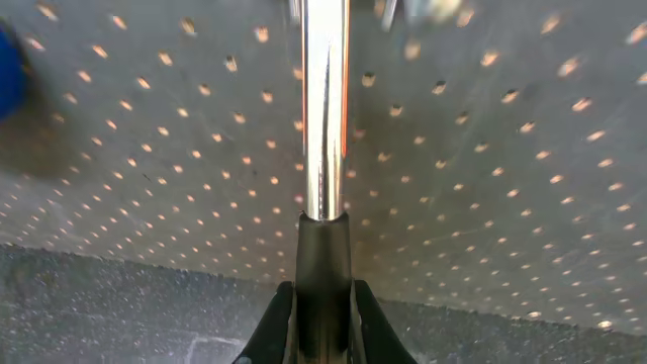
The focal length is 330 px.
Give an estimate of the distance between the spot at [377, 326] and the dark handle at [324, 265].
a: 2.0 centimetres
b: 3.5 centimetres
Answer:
a
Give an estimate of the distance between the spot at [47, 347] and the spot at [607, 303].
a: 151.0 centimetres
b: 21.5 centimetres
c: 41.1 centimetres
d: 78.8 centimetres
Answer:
c
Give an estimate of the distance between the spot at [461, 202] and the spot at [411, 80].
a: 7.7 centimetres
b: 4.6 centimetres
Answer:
a
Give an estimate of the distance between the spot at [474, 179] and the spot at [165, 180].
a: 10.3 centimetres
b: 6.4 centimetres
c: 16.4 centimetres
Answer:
c
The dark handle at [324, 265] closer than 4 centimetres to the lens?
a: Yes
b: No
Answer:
b
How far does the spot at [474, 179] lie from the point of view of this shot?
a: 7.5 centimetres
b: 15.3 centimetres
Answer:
b
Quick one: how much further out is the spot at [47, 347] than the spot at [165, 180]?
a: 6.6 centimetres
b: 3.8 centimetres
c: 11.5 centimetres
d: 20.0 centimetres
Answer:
a
